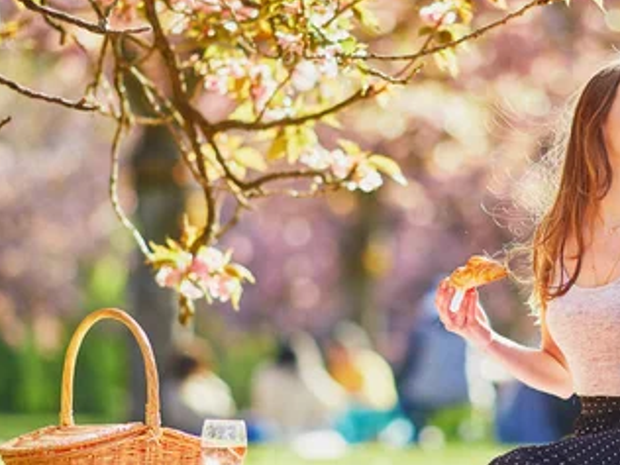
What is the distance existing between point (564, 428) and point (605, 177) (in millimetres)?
10618

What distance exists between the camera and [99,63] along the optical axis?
21.4ft

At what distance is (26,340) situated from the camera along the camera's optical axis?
1408 inches

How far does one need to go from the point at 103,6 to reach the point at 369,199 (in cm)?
1511

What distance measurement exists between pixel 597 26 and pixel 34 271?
17.6 m

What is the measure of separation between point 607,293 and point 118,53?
211cm

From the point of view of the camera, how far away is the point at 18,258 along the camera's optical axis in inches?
1256

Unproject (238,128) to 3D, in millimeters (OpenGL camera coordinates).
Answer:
(-272, 395, -6574)

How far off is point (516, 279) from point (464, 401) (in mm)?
11162

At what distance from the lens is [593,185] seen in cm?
564

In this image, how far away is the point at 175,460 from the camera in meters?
5.67

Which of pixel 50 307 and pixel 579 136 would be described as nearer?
pixel 579 136

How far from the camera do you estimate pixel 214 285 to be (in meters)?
6.54

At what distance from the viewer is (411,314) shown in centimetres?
3231

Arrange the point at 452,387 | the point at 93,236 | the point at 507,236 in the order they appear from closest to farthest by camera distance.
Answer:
the point at 452,387 → the point at 507,236 → the point at 93,236

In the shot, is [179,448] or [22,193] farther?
[22,193]

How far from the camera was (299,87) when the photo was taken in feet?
21.7

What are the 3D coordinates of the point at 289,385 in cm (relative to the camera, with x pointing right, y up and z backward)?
(-21, -153, -1727)

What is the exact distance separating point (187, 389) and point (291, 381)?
2.76 m

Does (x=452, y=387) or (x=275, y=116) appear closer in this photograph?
(x=275, y=116)

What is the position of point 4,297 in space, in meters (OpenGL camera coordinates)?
(-5.55, -1.18, -31.65)

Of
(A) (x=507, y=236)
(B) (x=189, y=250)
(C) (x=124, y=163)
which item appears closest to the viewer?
(B) (x=189, y=250)

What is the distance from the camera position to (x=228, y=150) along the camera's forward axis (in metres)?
6.95
